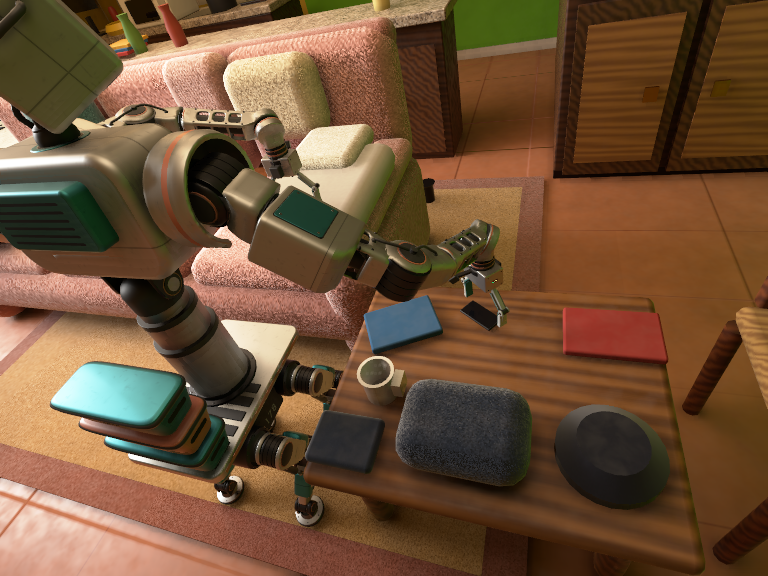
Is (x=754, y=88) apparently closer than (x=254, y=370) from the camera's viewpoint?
No

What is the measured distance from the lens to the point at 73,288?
2087 millimetres

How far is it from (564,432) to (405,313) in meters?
0.562

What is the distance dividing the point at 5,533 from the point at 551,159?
3.272m

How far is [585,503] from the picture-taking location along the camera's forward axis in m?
0.871

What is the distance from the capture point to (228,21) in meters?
3.811

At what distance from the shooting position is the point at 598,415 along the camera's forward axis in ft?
3.032

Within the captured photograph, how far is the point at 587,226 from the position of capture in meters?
2.183

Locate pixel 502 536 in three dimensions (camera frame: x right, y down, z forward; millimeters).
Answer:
(354, 741, 1257)

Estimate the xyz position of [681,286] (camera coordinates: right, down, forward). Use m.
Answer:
(1.267, -0.006, 1.795)

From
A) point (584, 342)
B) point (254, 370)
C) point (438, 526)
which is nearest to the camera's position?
point (584, 342)

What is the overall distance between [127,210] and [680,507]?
116.8cm

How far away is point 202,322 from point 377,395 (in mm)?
475

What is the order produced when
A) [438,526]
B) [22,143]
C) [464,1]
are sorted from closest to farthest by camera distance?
[22,143] < [438,526] < [464,1]

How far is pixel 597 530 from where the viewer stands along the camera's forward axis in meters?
0.833

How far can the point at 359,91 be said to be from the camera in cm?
180.8

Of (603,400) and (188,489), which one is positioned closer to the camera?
(603,400)

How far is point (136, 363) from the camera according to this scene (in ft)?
6.909

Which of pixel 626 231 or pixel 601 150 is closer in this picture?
pixel 626 231

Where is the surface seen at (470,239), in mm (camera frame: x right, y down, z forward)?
(197, -111, 961)

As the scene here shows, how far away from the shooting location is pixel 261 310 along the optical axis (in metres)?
1.718

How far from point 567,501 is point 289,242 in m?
0.773

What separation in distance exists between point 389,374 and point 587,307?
1.992 ft
